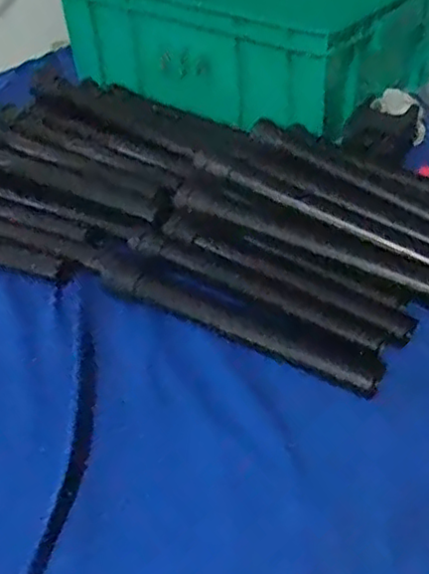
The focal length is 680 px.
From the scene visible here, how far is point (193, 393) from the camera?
50.9cm

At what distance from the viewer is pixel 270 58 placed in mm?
730

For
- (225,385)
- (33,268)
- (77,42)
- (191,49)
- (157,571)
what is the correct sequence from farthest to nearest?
(77,42) > (191,49) > (33,268) > (225,385) > (157,571)

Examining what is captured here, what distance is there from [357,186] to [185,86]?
0.308 meters

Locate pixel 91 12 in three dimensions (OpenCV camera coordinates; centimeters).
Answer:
(-15.2, -34.2, 88.1)

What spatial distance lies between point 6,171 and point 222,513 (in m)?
0.434

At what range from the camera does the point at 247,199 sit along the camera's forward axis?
607 millimetres

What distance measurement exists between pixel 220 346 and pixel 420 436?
0.169 m

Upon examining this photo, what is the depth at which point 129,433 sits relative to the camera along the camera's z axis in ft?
1.608

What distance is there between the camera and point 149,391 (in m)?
0.515

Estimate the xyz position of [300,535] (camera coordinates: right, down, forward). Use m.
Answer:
(0.054, 0.156, 0.414)

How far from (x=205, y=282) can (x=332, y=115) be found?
0.280 meters

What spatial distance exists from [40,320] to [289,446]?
0.805 feet

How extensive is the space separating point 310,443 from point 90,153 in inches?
15.94

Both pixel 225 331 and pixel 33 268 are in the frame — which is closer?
pixel 225 331

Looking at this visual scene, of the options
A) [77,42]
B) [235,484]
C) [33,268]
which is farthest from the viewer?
[77,42]

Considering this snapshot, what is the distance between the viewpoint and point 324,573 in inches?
15.59

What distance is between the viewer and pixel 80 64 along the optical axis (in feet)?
3.093

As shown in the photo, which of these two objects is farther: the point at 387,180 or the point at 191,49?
the point at 191,49

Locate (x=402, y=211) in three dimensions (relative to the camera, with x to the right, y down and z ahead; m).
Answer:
(0.168, -0.067, 0.599)

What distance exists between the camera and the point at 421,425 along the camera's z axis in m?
0.468

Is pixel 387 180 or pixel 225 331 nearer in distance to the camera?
pixel 225 331

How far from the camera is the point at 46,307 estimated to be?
59.1 cm
